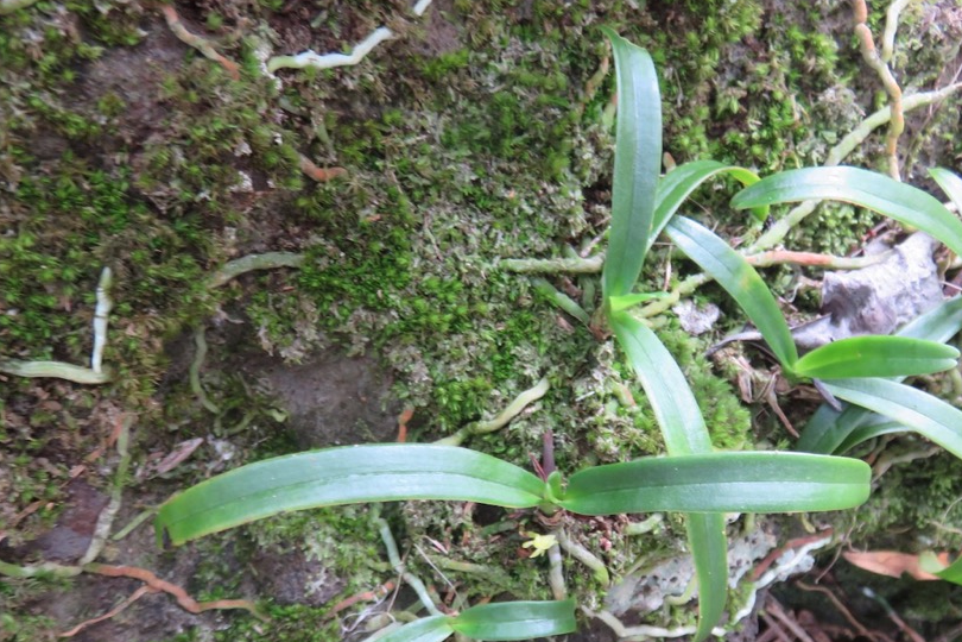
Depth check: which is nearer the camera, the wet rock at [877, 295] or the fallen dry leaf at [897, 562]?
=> the wet rock
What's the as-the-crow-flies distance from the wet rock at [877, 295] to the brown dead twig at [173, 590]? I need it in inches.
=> 7.0 in
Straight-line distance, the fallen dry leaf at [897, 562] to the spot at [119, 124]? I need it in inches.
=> 8.8 in
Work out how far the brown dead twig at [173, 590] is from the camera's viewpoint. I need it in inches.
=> 7.1 in
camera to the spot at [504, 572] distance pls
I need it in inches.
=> 7.2 in
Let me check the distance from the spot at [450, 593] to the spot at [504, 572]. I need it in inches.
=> 0.5 in
